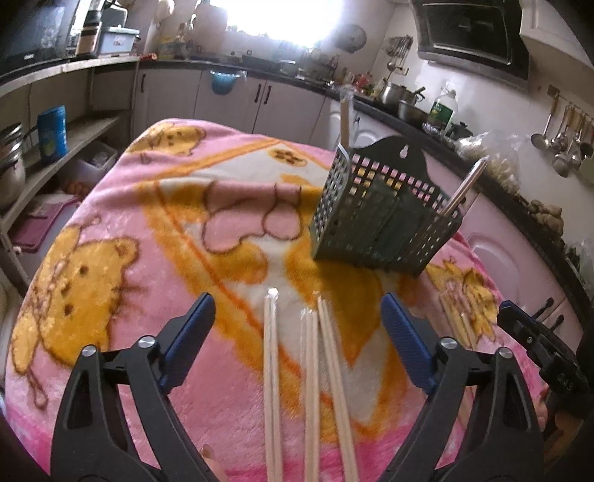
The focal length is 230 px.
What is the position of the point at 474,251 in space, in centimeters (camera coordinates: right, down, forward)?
(49.6, 4.2, 49.7)

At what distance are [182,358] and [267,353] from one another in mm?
107

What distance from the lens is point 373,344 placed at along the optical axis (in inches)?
7.92

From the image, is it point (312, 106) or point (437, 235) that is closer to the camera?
point (437, 235)

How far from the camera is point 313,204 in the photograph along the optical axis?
0.352 meters

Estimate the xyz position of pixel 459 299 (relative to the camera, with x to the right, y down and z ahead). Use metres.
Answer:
(0.272, 0.105, 0.301)

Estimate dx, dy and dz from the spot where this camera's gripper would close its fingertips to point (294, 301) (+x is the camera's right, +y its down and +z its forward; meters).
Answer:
(-0.002, 0.028, 0.086)

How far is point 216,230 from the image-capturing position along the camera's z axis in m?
0.257

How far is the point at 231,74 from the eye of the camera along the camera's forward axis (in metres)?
1.064

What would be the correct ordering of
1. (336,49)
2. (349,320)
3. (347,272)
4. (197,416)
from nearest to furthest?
(197,416), (349,320), (347,272), (336,49)

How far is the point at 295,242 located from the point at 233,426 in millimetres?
216

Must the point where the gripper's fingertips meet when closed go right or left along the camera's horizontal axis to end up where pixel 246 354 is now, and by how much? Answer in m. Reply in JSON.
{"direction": "left", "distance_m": 0.039}

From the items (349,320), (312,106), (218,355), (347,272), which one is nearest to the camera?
(218,355)

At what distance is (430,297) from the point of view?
282mm

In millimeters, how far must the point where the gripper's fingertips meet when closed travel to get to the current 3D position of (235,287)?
97

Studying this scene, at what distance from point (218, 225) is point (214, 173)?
131 millimetres

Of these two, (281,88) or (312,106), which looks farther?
(312,106)

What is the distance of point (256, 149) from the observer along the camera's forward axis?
0.481 meters

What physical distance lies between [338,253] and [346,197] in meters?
0.077

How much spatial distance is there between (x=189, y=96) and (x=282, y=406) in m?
1.521

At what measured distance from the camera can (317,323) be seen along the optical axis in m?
0.203

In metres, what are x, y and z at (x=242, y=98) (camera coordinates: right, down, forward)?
(-0.339, -0.861, 1.212)

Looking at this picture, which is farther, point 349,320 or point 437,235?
point 437,235

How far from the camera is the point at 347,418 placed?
0.135m

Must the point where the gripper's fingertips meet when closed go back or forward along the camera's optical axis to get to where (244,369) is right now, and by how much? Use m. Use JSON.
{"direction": "forward", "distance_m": 0.021}

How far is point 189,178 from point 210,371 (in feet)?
0.828

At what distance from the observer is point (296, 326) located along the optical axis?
19.6cm
